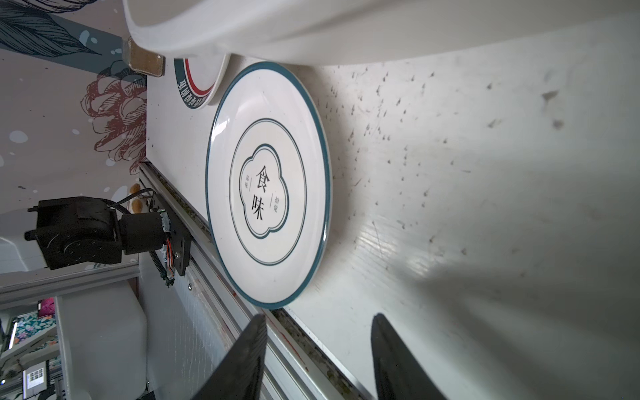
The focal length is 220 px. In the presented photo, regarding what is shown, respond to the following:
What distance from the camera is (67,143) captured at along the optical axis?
0.509 meters

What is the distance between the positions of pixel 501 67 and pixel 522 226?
55 millimetres

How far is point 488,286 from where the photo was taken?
92 mm

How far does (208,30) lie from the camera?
0.204ft

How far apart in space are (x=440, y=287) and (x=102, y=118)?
0.747m

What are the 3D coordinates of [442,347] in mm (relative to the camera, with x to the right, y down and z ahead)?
(59, 66, 107)

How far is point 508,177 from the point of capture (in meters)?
0.084

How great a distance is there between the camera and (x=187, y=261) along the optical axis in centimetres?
35.0

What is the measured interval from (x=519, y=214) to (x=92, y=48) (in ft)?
2.520

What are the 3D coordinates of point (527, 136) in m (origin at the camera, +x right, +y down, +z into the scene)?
(0.074, -0.020, 0.079)

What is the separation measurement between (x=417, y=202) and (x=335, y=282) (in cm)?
7.4

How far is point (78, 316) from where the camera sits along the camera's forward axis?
1.737 ft

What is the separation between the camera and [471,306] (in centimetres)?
9.7

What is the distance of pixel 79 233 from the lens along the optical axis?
0.303 metres

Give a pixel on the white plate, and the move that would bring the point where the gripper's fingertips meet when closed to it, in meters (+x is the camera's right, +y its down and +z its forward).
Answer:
(266,183), offset (-0.043, -0.062, 0.093)

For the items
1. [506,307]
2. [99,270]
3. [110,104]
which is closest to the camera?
[506,307]

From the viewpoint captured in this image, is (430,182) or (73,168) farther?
(73,168)

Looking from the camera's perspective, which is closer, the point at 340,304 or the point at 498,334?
the point at 498,334
